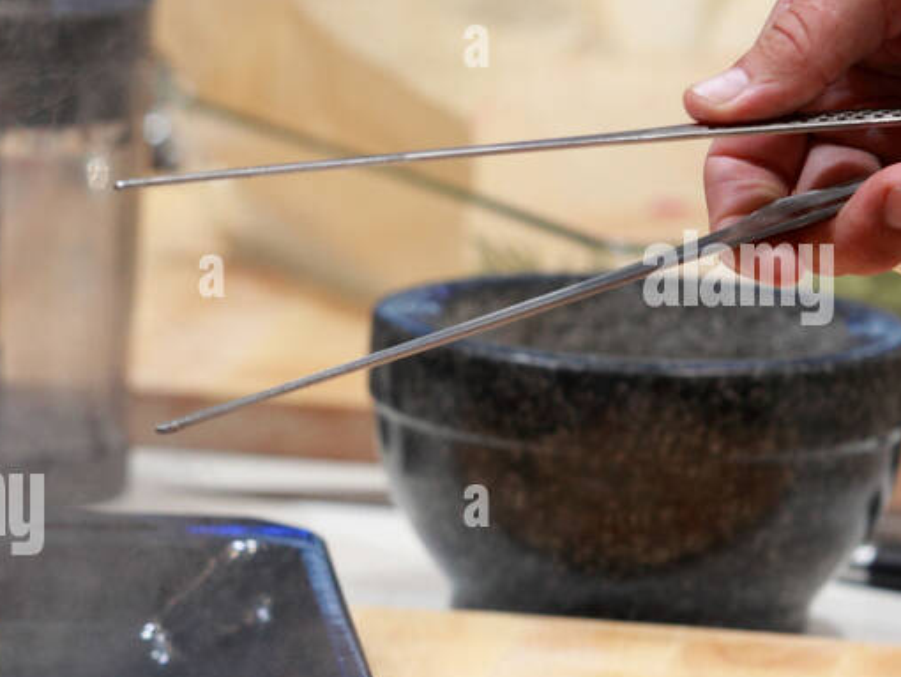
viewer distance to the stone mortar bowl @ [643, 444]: 104.3cm.
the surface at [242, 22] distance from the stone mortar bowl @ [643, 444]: 48.7cm.
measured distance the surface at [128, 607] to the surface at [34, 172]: 20.5cm.
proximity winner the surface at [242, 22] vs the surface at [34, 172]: The surface at [34, 172].
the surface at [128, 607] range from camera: 102.5cm.
